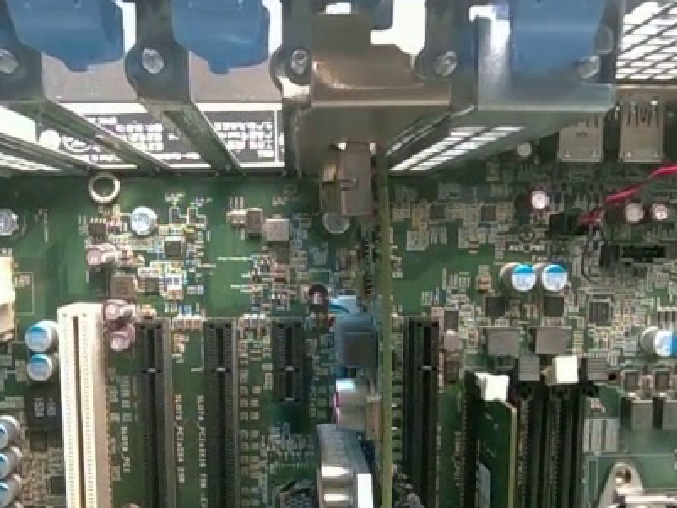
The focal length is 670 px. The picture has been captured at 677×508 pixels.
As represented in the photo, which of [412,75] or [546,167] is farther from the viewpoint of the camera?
[546,167]

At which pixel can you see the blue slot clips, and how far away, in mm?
(213, 4), 81 mm

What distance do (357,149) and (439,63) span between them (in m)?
0.039

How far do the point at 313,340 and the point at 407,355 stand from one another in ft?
0.096

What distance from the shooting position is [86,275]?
0.198m

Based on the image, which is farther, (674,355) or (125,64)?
(674,355)

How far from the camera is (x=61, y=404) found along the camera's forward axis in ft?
0.643

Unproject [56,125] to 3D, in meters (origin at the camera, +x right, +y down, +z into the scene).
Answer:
(-0.049, -0.022, 0.115)

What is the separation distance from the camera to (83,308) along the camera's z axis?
18.8cm

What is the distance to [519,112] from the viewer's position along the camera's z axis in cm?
10.0

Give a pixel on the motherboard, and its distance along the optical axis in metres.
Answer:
(230, 331), 0.201 metres

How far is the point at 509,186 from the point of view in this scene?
206 mm

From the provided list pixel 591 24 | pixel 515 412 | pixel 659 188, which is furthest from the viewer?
pixel 659 188

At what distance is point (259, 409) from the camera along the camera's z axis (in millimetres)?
203

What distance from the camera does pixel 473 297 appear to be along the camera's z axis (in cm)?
20.7

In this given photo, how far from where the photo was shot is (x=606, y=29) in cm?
9.6

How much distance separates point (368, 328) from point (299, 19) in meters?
0.074

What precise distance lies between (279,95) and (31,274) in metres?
0.133

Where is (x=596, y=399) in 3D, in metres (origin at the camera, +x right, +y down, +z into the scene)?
(0.082, 0.046, 0.210)
